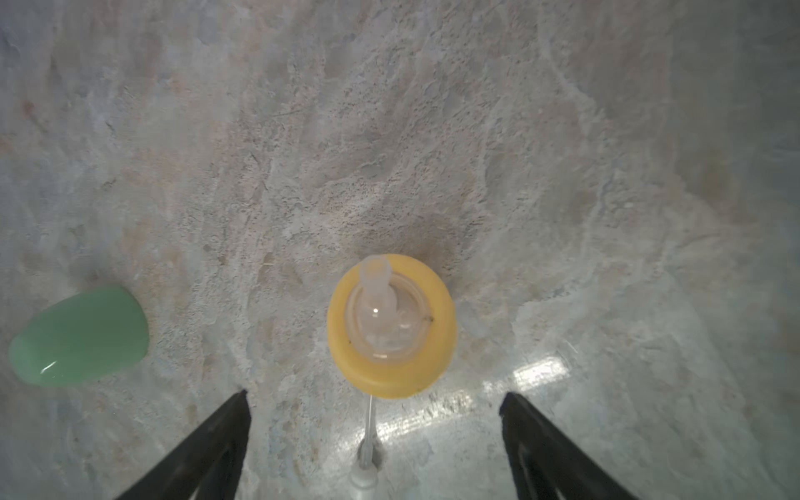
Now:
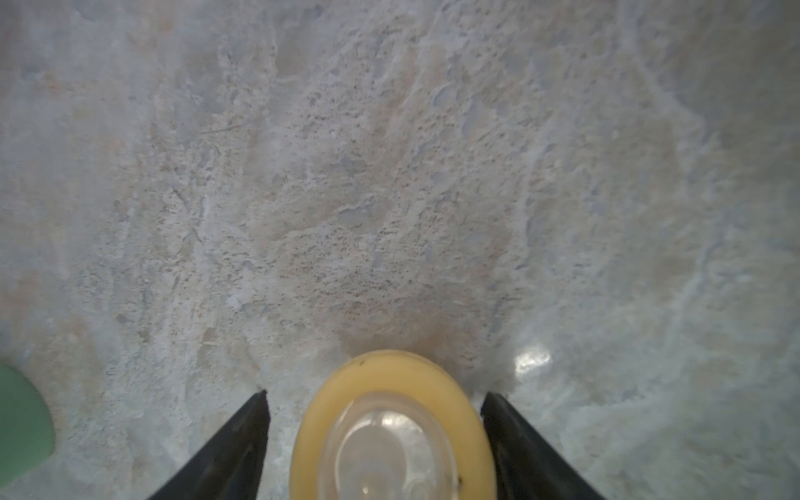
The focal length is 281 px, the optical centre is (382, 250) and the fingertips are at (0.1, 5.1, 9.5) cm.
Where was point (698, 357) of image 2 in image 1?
[603, 262]
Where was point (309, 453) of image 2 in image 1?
[339, 305]
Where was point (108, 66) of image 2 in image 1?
[215, 74]
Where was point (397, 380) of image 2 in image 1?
[396, 264]
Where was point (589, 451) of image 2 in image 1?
[533, 336]
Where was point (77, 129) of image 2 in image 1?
[190, 115]
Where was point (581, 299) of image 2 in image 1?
[523, 223]
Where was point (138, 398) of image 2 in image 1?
[213, 308]
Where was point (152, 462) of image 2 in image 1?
[218, 359]
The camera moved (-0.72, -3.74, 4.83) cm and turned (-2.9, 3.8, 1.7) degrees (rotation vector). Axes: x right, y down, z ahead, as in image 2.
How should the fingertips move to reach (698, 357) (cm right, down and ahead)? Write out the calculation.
Match in image 1: (603, 262)
Lens distortion: small
Corrected for the turn = (603, 262) rotated by (2.9, -3.8, -1.7) degrees = (574, 242)
Parallax in x = 574 - 698 = -124 px
Pixels from centre = 574 - 382 = 192 px
Depth = (focal length * move right - pixels from centre * move ahead) / parallax = (281 * (-0.72) - 192 * 4.83) / (-124) = (-202.32 - 927.36) / (-124) = -1129.68 / (-124) = 9.1 cm
Right of the camera ≈ 10.3 cm
Down from the camera ≈ 3.3 cm
Offset = (right, down, depth) - fingertips = (10.3, 3.3, 9.1) - (0.1, 5.1, 9.5) = (10.2, -1.8, -0.4) cm
Is that point where the fingertips would close? no
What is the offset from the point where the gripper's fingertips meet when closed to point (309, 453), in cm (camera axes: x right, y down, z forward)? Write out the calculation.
Match in image 1: (339, 305)
Lens distortion: small
Corrected for the turn = (339, 305) rotated by (2.9, -3.8, -1.7) degrees = (322, 292)
Parallax in y = 292 - 453 = -161 px
Pixels from centre = 292 - 250 = 42 px
Depth = (focal length * move down - pixels from centre * move ahead) / parallax = (281 * (-3.74) - 42 * 4.83) / (-161) = (-1050.94 - 202.86) / (-161) = -1253.8 / (-161) = 7.8 cm
Right of the camera ≈ -2.0 cm
Down from the camera ≈ 5.3 cm
Offset = (right, down, depth) - fingertips = (-2.0, 5.3, 7.8) - (0.1, 5.1, 9.5) = (-2.1, 0.2, -1.7) cm
Is that point where the fingertips would close? maybe
